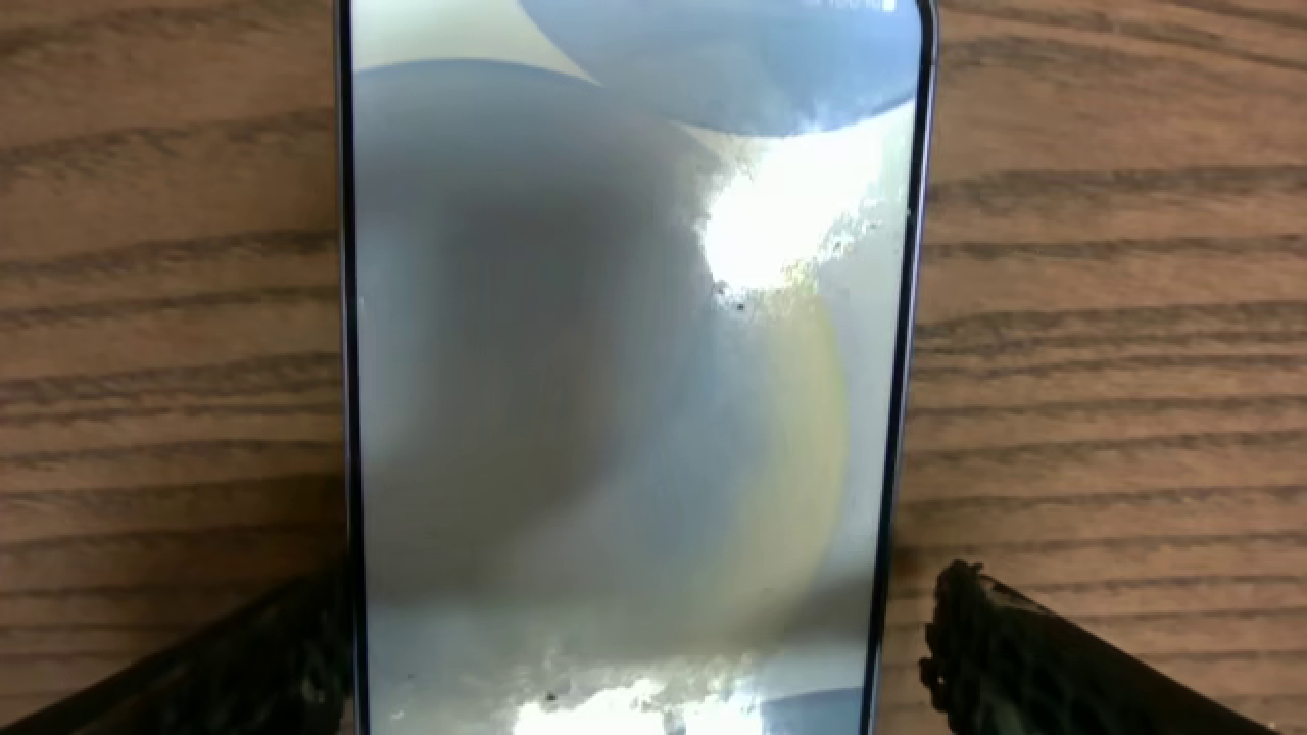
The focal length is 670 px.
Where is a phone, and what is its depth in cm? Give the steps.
Location: (634, 164)
Endpoints: (346, 367), (907, 367)
Apparent size = 907 − 346 = 561 px
Real size ≈ 8.1 cm
Depth = focal length × real size ÷ apparent size = 670 × 8.1 ÷ 561 = 9.7 cm
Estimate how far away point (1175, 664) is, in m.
0.112
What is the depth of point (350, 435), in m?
0.094
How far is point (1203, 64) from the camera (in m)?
0.098
